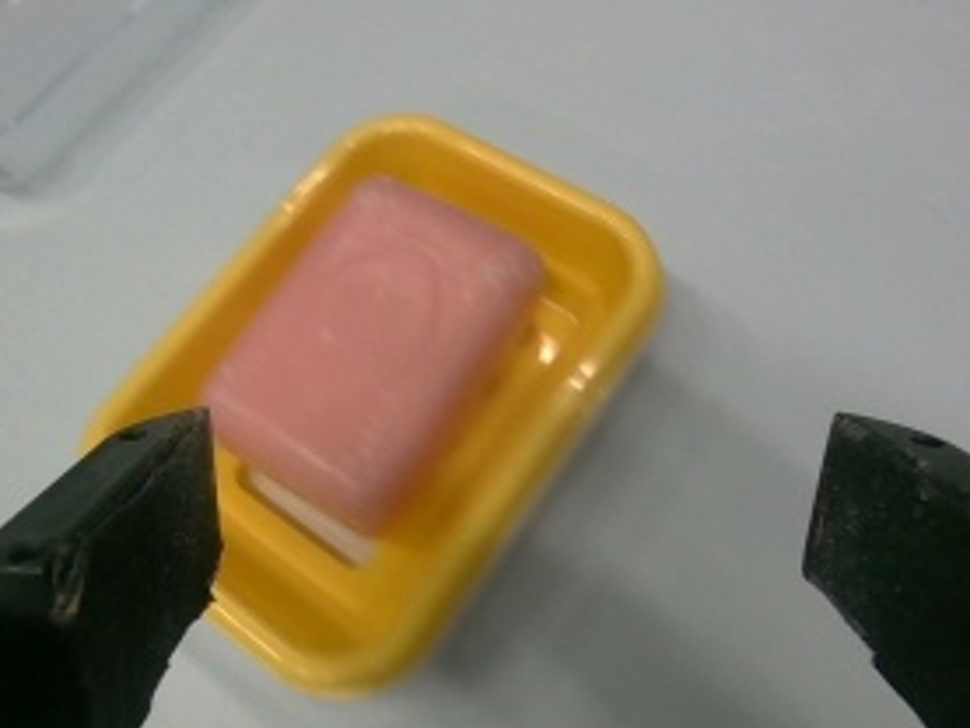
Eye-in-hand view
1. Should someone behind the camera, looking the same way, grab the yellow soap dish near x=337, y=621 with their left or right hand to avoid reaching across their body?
Left.
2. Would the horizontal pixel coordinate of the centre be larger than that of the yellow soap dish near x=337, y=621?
Yes.
